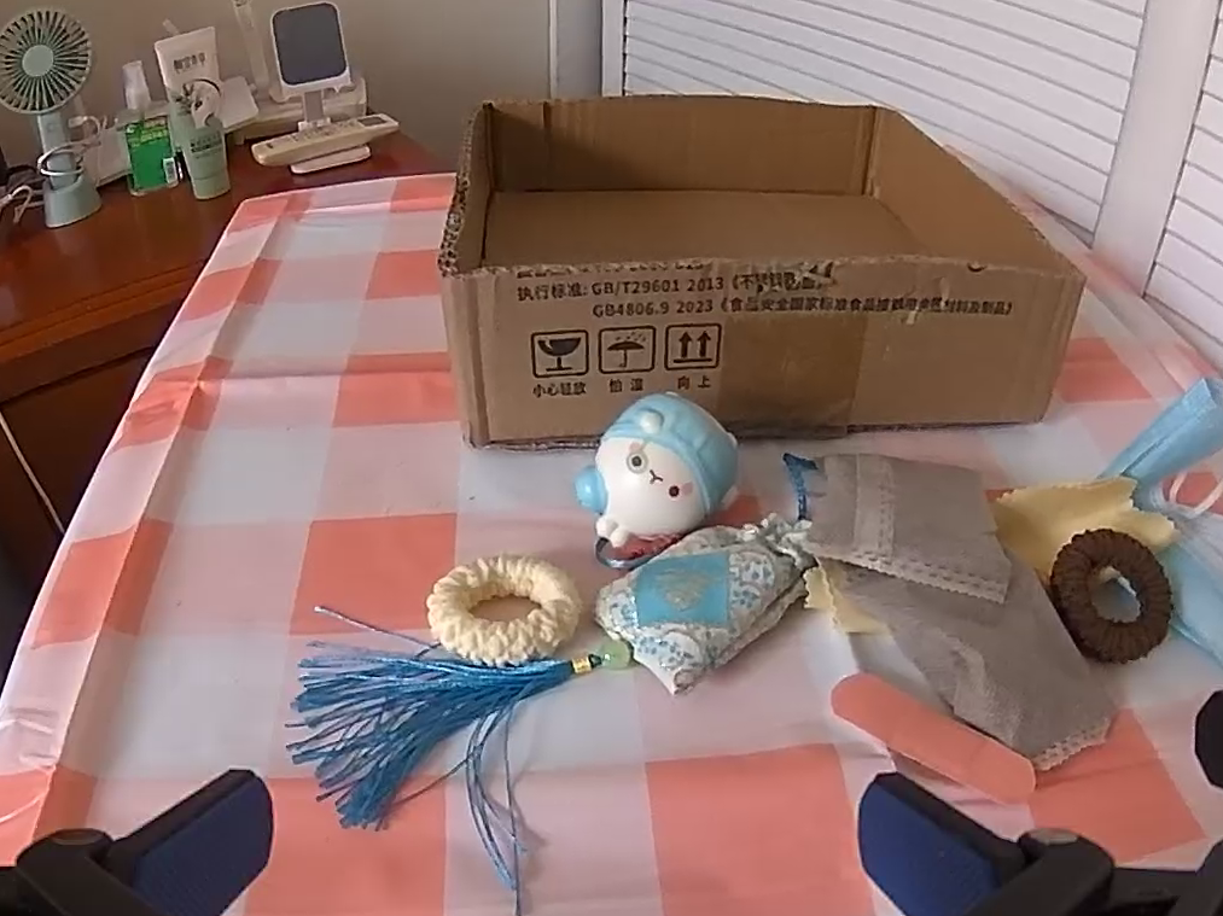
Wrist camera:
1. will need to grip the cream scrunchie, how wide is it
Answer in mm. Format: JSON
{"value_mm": 48}
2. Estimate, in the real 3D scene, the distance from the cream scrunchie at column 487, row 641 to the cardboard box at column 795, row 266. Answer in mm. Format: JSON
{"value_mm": 169}
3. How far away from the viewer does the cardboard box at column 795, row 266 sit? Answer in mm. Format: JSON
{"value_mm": 300}
